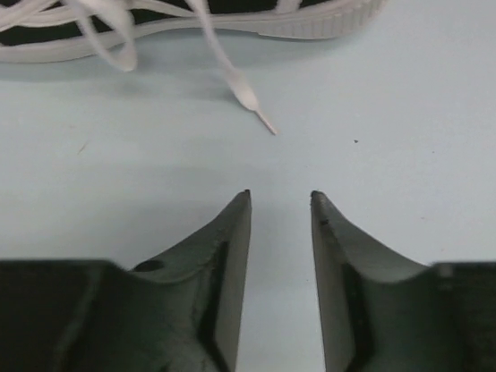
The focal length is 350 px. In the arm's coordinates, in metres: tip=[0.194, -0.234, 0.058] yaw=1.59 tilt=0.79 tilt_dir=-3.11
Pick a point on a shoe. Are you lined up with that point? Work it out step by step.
Shoe: pixel (72, 0)
Going straight down, the gripper lands at: (282, 182)
Error right in the image ≈ -0.076 m
Error up in the image ≈ 0.080 m
Image right, in the arm's axes = (cos(yaw), sin(yaw)) = (cos(1.59), sin(1.59)) = (-0.019, 1.000)
Image up, in the arm's axes = (-sin(yaw), cos(yaw)) = (-1.000, -0.019)
Move = error right · image right + error up · image up = -0.076 · (-0.019, 1.000) + 0.080 · (-1.000, -0.019) = (-0.079, -0.078) m
New position = tip + move = (0.194, -0.234) + (-0.079, -0.078) = (0.115, -0.312) m
Distance to move = √((-0.079)² + (-0.078)²) = 0.111 m
Lined up (within 0.02 m)? 0.111 ≥ 0.02, so no
